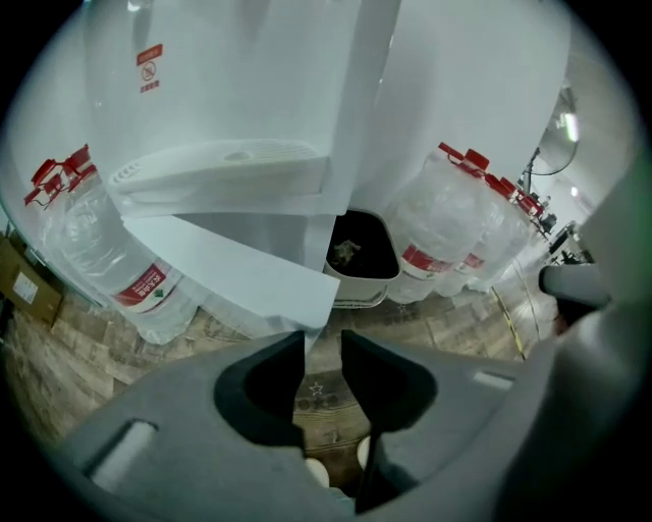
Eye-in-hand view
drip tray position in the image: (219, 169)
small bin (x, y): (359, 255)
